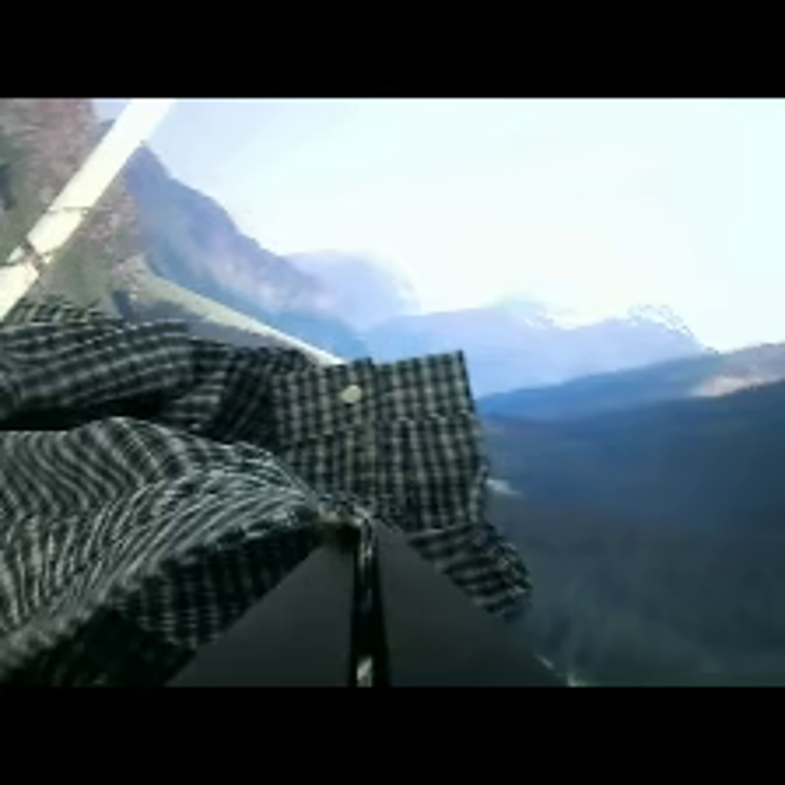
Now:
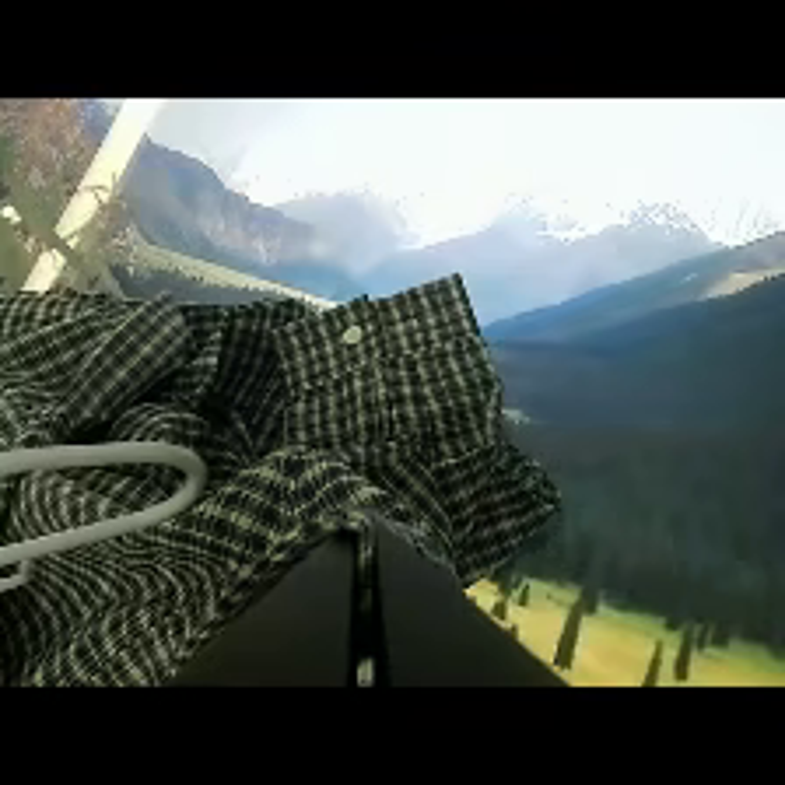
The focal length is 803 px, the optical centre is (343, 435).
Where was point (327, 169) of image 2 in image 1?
[340, 227]
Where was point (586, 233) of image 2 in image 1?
[585, 321]
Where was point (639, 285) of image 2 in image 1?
[631, 377]
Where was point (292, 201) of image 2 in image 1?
[303, 254]
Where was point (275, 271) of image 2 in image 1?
[279, 320]
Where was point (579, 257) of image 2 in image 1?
[577, 343]
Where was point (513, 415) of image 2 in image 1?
[499, 486]
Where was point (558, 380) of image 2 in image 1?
[549, 458]
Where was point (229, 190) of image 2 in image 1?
[242, 234]
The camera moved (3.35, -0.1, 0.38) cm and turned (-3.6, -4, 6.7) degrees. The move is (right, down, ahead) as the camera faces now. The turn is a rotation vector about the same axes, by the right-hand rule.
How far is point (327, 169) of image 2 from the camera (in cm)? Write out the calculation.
Same point in image 1: (340, 227)
Lens distortion: small
Corrected for the turn = (340, 227) rotated by (3.6, 4, -6.7) degrees = (369, 171)
Shift in x = 369 - 327 = 42 px
Pixels from centre = 369 - 343 = 26 px
Depth = (focal length × move right - pixels from centre × move ahead) / shift = (803 × 3.35 - 26 × 0.38) / 42 = (2690.05 - 9.88) / 42 = 2680.17 / 42 = 63.8 cm
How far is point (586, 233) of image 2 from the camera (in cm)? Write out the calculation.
Same point in image 1: (585, 321)
Lens distortion: small
Corrected for the turn = (585, 321) rotated by (3.6, 4, -6.7) degrees = (632, 234)
Shift in x = 632 - 586 = 46 px
Pixels from centre = 632 - 343 = 289 px
Depth = (focal length × move right - pixels from centre × move ahead) / shift = (803 × 3.35 - 289 × 0.38) / 46 = (2690.05 - 109.82) / 46 = 2580.23 / 46 = 56.1 cm
